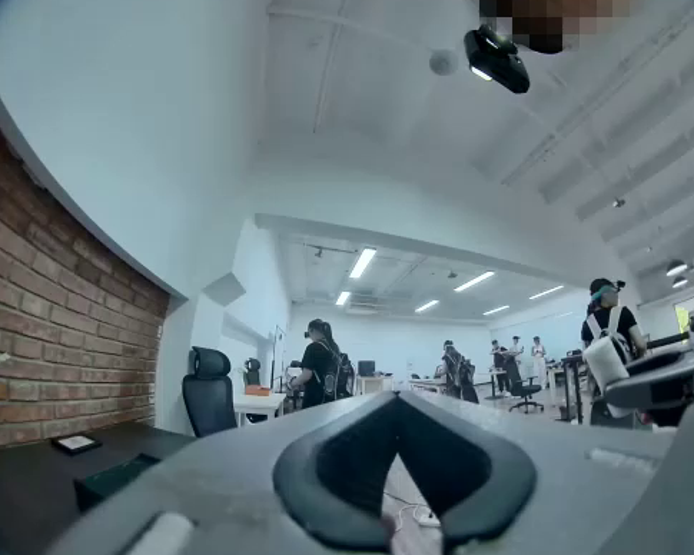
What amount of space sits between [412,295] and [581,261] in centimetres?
392.3

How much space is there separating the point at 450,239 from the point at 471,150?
127.0 centimetres

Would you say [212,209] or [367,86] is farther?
[367,86]

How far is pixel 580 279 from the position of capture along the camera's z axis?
2.362 m

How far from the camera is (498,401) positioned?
3963mm

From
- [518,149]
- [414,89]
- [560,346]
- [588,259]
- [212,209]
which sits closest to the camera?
[212,209]

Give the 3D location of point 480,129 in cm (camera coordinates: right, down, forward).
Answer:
(137.9, -165.1, 178.8)

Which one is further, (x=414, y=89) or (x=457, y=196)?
(x=457, y=196)

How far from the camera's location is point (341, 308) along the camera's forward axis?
587.7 cm

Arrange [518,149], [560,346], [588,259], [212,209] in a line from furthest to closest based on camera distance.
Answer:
[560,346]
[588,259]
[518,149]
[212,209]

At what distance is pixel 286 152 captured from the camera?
1824 mm

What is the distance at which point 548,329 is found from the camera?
3967mm

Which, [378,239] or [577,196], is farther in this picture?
[577,196]

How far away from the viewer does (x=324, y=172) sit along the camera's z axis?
1825 millimetres

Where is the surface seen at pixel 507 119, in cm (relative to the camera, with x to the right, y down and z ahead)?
(160.0, -170.8, 156.7)

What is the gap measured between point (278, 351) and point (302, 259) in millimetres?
1894

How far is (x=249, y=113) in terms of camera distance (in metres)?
1.394

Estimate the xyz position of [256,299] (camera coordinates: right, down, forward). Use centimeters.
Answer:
(-112.1, 27.0, 264.5)

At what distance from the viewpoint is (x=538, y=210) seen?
251.3 cm

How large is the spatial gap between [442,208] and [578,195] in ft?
9.091

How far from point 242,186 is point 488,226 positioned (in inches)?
98.63

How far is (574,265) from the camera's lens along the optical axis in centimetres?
238.9

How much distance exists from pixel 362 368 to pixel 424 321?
2.223 metres
